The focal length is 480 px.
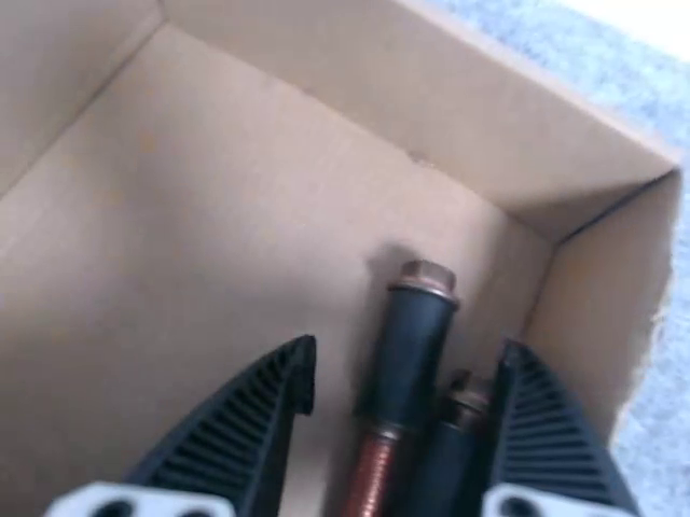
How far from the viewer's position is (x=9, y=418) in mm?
114

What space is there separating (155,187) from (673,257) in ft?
0.43

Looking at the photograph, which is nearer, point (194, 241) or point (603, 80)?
point (194, 241)

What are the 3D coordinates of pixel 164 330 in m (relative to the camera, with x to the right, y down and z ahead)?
(-0.050, 0.018, 0.127)

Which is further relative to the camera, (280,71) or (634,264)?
(280,71)

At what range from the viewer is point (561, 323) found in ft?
0.42

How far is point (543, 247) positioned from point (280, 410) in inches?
3.96

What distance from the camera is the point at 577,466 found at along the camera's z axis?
0.268 feet

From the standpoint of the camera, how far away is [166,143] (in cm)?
14.2

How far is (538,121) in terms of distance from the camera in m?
0.12

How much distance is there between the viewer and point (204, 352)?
12.7 cm

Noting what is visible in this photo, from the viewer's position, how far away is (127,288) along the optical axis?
0.13 meters

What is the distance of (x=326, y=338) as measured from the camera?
13.4 cm

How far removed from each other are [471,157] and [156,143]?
92 millimetres

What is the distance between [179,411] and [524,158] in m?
0.11

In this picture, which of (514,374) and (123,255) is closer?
(514,374)

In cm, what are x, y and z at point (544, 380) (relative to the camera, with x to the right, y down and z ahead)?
(4.0, 2.6, 10.4)

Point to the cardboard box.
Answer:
(195, 194)
